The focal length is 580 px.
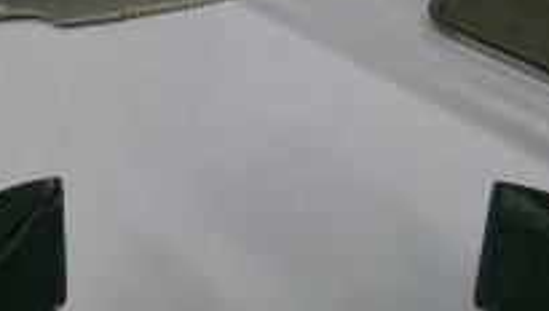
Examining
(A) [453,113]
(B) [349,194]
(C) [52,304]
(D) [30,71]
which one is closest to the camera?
(C) [52,304]

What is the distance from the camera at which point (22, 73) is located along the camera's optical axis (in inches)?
8.04

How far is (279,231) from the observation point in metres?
0.16

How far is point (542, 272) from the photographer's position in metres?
0.09

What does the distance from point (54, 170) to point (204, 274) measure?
0.06m

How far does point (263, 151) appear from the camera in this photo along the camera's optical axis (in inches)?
6.91

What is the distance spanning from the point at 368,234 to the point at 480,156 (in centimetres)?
4.3

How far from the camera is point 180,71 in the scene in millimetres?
202

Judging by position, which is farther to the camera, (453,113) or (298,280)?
(453,113)

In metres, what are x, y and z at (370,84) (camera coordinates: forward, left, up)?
(0.194, -0.031, 0.023)

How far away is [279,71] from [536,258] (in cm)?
12.7

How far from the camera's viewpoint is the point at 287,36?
21.3 centimetres

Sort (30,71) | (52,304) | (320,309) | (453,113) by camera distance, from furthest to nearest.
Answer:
(30,71) → (453,113) → (320,309) → (52,304)

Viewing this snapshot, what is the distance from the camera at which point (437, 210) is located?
160 mm

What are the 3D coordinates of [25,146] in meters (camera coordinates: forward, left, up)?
(0.180, 0.080, 0.003)

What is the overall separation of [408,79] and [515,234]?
110 mm

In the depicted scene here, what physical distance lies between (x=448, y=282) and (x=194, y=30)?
0.13 meters

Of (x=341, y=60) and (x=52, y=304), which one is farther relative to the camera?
(x=341, y=60)

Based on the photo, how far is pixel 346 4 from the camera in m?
0.23

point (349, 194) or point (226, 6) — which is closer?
point (349, 194)

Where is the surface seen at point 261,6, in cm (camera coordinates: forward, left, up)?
(22.5, 0.6, 5.7)

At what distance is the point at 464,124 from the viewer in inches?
7.11

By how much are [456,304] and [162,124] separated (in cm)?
10.0
